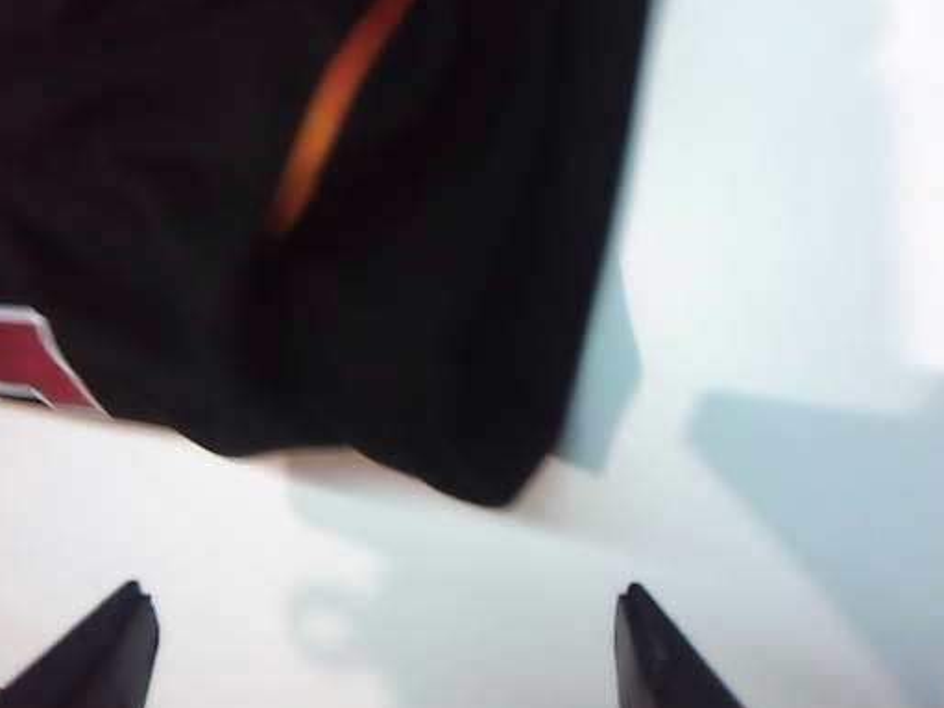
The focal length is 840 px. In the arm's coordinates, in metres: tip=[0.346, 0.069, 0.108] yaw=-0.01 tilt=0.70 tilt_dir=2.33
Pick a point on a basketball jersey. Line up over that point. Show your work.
Basketball jersey: pixel (244, 134)
Going straight down, the gripper lands at: (640, 453)
Gap right in the picture ≈ -0.096 m
Gap up in the picture ≈ 0.065 m
Picture right, in the arm's axes = (cos(yaw), sin(yaw)) = (cos(-0.01), sin(-0.01)) = (1.000, -0.010)
Picture up, in the arm's axes = (-sin(yaw), cos(yaw)) = (0.010, 1.000)
Move = gap right × picture right + gap up × picture up = -0.096 × (1.000, -0.010) + 0.065 × (0.010, 1.000) = (-0.095, 0.066) m
New position = tip + move = (0.346, 0.069) + (-0.095, 0.066) = (0.251, 0.135) m
Length of the move = √((-0.095)² + 0.066²) = 0.116 m
Lined up before the move (within 0.02 m)? 0.116 ≥ 0.02, so no
